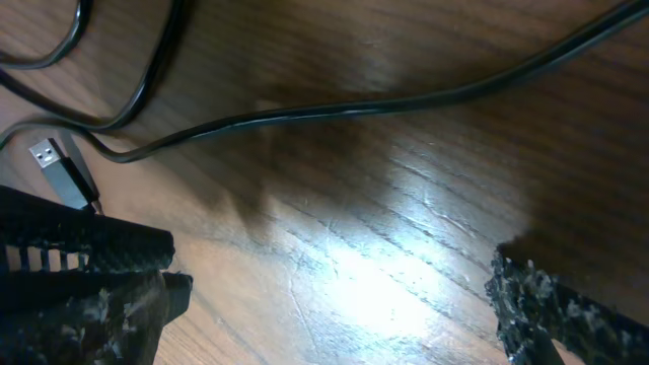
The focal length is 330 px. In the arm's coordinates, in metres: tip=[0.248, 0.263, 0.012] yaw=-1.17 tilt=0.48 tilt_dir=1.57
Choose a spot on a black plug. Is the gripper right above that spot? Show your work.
Black plug: pixel (66, 180)
Going straight down, the gripper lands at: (351, 264)
Gap right in the picture ≈ -0.156 m
Gap up in the picture ≈ 0.015 m
Picture right, in the arm's axes = (cos(yaw), sin(yaw)) = (cos(-1.17), sin(-1.17)) = (0.390, -0.921)
Picture up, in the arm's axes = (-sin(yaw), cos(yaw)) = (0.921, 0.390)
Move = gap right * picture right + gap up * picture up = -0.156 * (0.390, -0.921) + 0.015 * (0.921, 0.390) = (-0.047, 0.150) m
Goal = tip + move = (0.248, 0.263) + (-0.047, 0.150) = (0.201, 0.413) m
Distance to move = sqrt((-0.047)^2 + 0.150^2) = 0.157 m
Lined up (within 0.02 m)? 0.157 >= 0.02, so no
